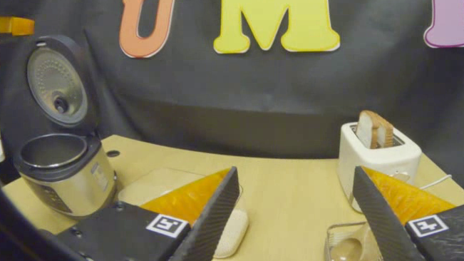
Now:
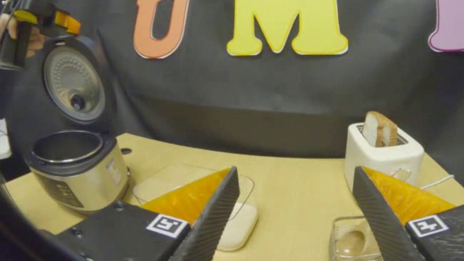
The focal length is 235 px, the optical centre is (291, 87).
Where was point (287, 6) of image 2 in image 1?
[276, 0]
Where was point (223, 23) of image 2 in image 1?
[210, 20]
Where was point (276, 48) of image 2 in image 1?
[264, 45]
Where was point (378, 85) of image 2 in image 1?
[372, 82]
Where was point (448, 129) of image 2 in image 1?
[445, 128]
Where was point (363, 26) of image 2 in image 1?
[356, 21]
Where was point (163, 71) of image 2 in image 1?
[149, 71]
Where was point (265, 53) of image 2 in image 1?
[253, 51]
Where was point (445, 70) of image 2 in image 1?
[440, 67]
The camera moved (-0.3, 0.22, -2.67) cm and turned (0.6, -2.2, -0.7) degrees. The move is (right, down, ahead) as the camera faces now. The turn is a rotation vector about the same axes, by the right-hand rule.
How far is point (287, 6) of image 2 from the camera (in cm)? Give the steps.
Match in image 1: (276, 0)
Lens distortion: too large to triangulate
Depth by eye: about 61.0 cm
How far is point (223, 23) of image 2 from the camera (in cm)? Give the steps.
Match in image 1: (210, 20)
Lens distortion: too large to triangulate
Depth by eye: about 67.6 cm
